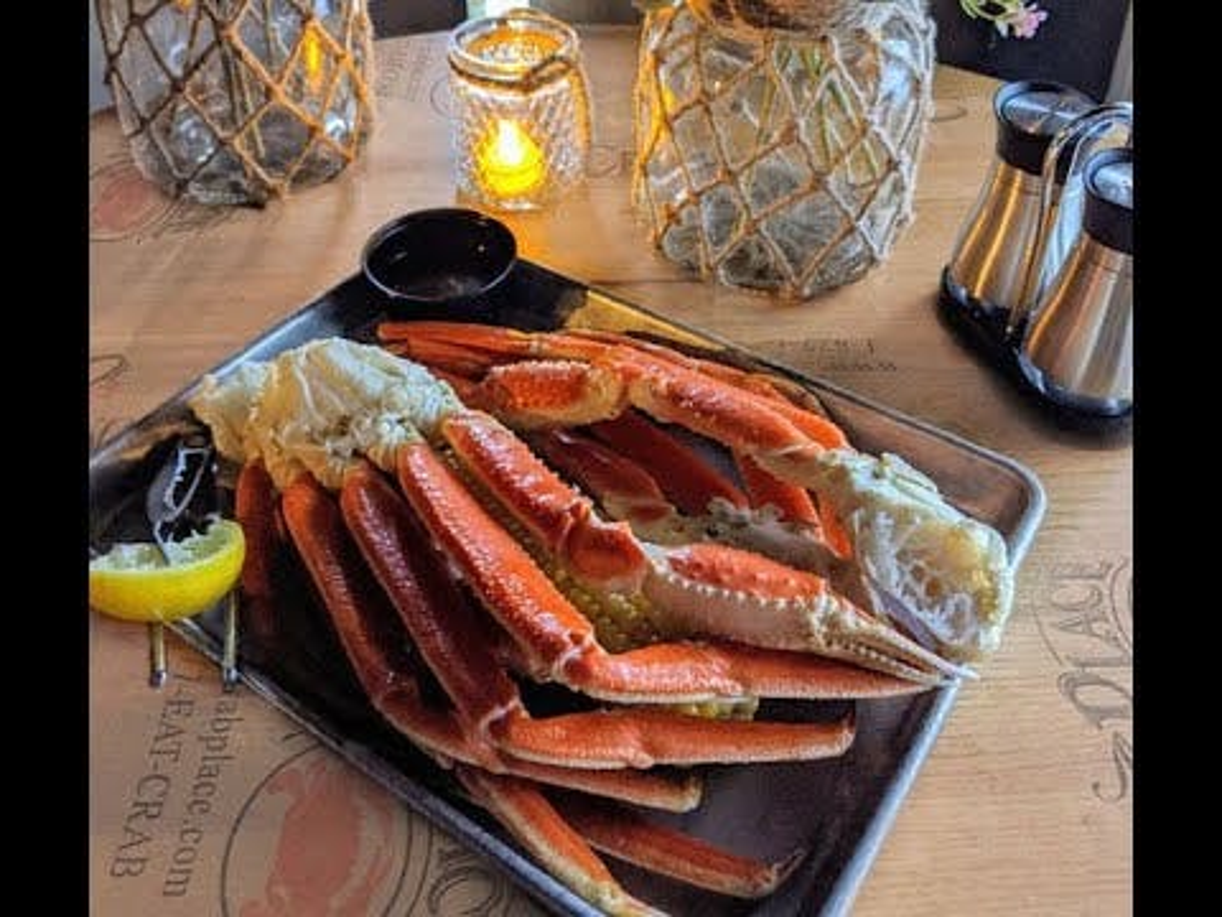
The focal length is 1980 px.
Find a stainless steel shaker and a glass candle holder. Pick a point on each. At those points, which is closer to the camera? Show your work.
Stainless steel shaker: at (1090, 301), depth ≈ 82.4 cm
Glass candle holder: at (518, 110), depth ≈ 96.0 cm
Depths: 82.4 < 96.0
Answer: stainless steel shaker
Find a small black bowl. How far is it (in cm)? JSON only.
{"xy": [439, 255], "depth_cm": 91.9}
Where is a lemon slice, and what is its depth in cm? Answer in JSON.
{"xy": [169, 582], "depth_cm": 74.0}
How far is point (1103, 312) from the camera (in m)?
0.82
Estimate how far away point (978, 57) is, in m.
1.29
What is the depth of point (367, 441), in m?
0.79
